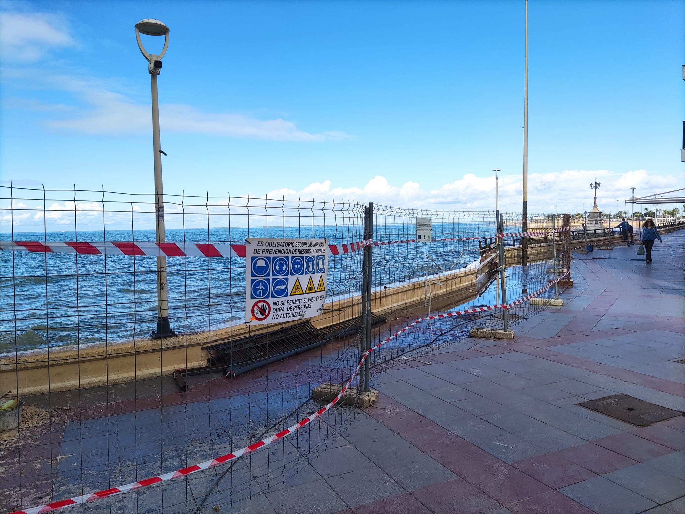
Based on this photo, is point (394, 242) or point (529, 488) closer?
point (529, 488)

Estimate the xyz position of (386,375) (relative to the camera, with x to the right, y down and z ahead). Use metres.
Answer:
(0.61, 1.63, 6.20)

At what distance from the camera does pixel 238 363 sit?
19.4 ft

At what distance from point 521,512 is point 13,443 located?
4649 mm

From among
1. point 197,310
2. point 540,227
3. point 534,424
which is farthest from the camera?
point 540,227

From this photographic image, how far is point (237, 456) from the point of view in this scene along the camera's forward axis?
373 centimetres

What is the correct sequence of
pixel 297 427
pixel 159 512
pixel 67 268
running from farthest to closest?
pixel 67 268, pixel 297 427, pixel 159 512

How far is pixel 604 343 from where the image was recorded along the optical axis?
7.61 m

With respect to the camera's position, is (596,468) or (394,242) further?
(394,242)

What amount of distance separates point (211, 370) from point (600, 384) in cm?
527

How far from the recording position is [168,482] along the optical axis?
141 inches

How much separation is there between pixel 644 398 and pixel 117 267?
24360 mm

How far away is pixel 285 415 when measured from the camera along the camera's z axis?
4.87m

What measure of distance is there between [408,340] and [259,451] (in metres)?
4.98

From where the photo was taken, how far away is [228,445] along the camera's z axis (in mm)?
4207

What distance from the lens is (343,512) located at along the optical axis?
10.4ft

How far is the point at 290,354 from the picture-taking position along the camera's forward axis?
24.1 feet

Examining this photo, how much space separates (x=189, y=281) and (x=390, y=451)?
16.0 meters

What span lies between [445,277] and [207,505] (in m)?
11.6

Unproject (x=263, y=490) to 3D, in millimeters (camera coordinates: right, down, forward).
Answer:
(-603, 1775, 3434)

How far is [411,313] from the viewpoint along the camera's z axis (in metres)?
11.4

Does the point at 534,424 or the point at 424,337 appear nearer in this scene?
the point at 534,424

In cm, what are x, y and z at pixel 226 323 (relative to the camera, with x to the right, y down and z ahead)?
(-208, 119, 810)
